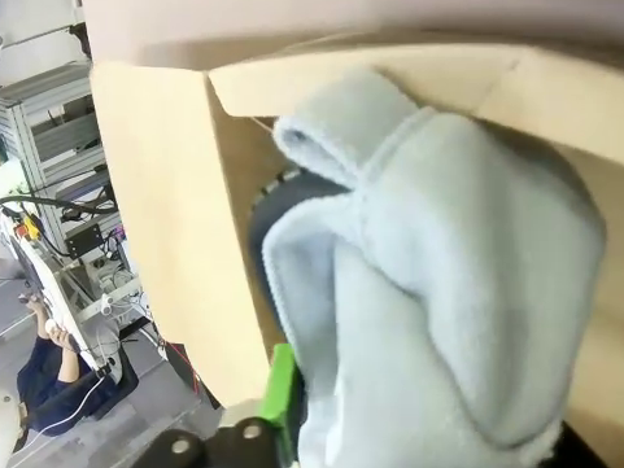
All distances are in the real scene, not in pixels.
Straight-line distance, pixel column 43, row 456 to pixel column 196, row 265: 366.1 centimeters.
Straight-line distance, pixel column 235, row 399 to pixel column 597, row 163: 24.5 centimeters.
Straight-line distance, pixel column 488, row 9 to pixel column 48, row 123: 209.7 centimeters.
The distance from the camera to pixel column 196, row 265 comes out to 22.8 centimeters.
In the depth comparison of pixel column 43, row 456 and pixel column 488, row 9, the closer one is pixel column 488, row 9.
In terms of distance to the camera, between pixel column 345, row 114 and pixel column 235, row 399 the larger belongs to pixel column 235, row 399.
